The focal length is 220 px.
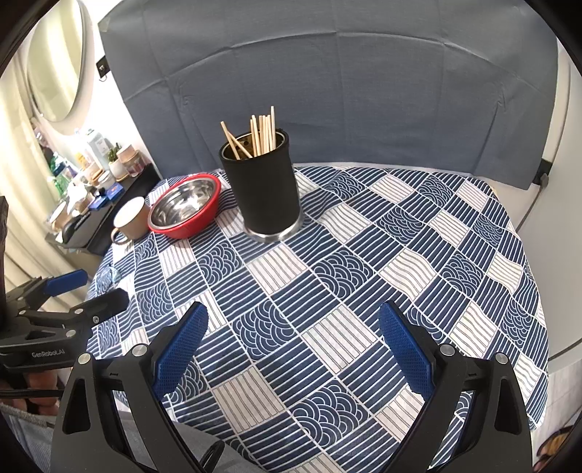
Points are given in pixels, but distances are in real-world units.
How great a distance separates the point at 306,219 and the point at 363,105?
10.61 inches

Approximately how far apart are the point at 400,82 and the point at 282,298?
17.97 inches

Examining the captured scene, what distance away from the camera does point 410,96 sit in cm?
33.3

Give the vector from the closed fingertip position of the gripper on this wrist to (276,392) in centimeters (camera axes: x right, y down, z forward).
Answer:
(-1.8, 15.3, 10.9)

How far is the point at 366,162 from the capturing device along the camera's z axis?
0.493 m

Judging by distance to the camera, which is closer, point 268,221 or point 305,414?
point 305,414

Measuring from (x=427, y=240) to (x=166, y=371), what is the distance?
15.71 inches

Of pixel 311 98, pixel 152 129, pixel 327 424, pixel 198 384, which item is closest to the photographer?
pixel 327 424

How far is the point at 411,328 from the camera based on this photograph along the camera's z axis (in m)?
0.085

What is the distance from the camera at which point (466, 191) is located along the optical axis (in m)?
0.394

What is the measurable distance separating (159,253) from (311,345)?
36.4 cm

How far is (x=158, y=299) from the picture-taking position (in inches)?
13.88

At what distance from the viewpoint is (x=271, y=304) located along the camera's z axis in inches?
12.58

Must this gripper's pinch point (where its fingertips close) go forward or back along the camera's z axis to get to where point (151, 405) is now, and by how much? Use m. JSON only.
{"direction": "back", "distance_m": 0.086}

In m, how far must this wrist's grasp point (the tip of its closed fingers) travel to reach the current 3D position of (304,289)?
0.201

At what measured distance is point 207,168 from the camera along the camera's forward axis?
0.592 meters

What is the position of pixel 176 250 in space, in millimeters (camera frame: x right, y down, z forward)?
(-235, 17, 423)

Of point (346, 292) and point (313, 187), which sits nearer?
point (346, 292)

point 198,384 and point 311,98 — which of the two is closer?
point 198,384

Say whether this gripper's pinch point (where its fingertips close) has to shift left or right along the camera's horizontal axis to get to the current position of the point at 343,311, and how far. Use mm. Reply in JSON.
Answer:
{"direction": "right", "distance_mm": 72}

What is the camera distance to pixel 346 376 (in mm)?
239

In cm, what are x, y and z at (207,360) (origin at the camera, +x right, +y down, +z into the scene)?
(-11.9, 17.0, 27.4)

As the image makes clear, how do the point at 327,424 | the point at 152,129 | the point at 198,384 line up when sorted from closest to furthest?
the point at 327,424 → the point at 198,384 → the point at 152,129

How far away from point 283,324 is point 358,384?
0.132 m

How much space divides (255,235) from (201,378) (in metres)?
0.259

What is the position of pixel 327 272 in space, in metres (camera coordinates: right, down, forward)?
(0.058, 0.046, 0.339)

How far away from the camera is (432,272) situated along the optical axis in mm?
304
